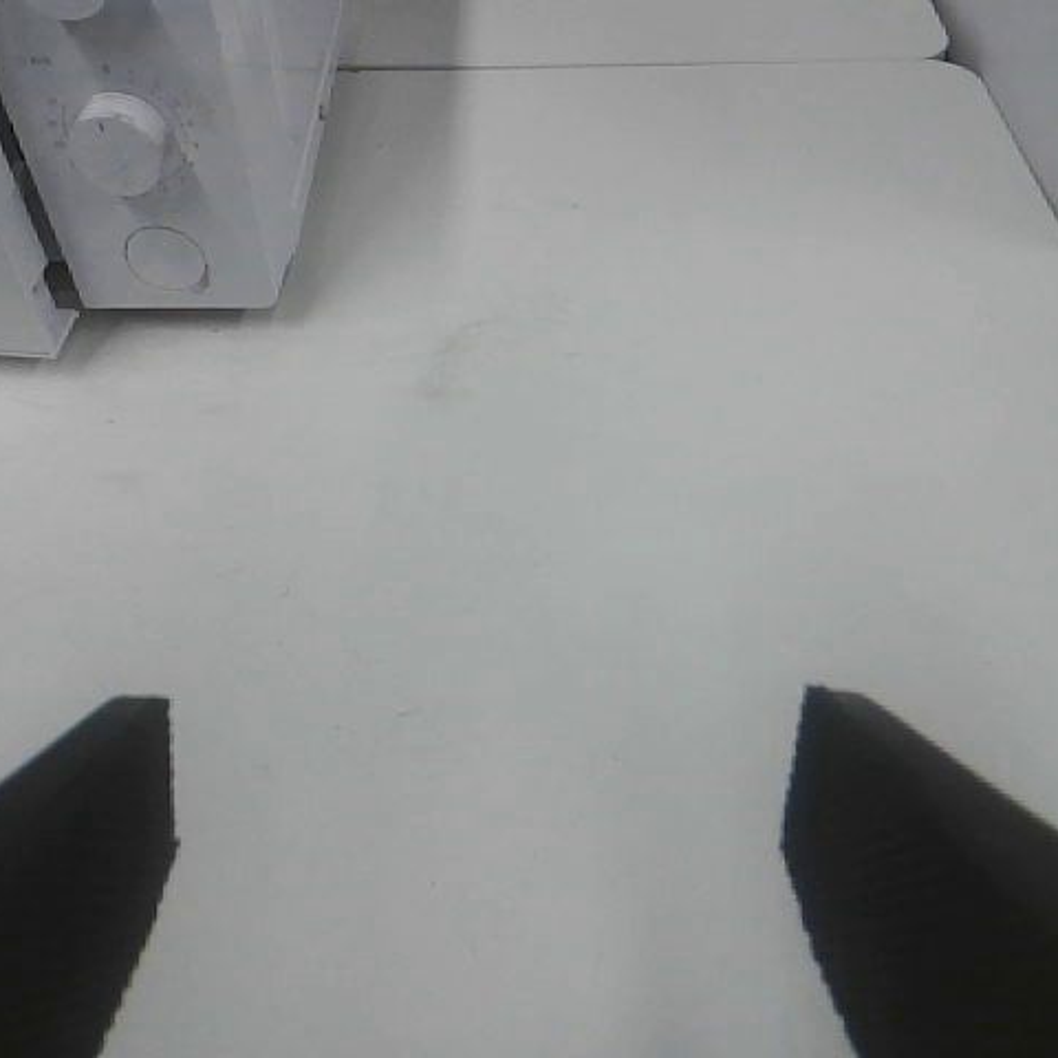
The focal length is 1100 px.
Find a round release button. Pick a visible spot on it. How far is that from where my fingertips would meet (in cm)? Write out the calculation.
Where the fingertips would meet: at (482, 771), depth ~ 12.0 cm
Round release button: at (164, 258), depth ~ 50.0 cm
Ahead = object depth - fingertip depth = 50.0 - 12.0 = 38.0 cm
Right of the fingertips ~ -14.3 cm
Down from the fingertips ~ -13.4 cm
Distance = sqrt(ahead**2 + right**2 + down**2) = sqrt(38.0**2 + (-14.3)**2 + (-13.4)**2) = 42.8 cm
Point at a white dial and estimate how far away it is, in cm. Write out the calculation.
Pixel: (120, 137)
Edges: (99, 187), (143, 100)
Apparent size = sqrt((143 - 99)**2 + (187 - 100)**2) = 97 px
Physical size ~ 4.0 cm
Distance from the camera = focal length * physical size / apparent size = 1100 * 4.0 / 97 = 45.4 cm
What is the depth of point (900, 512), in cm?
45.8
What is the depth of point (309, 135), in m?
0.584
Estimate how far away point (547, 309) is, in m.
0.545
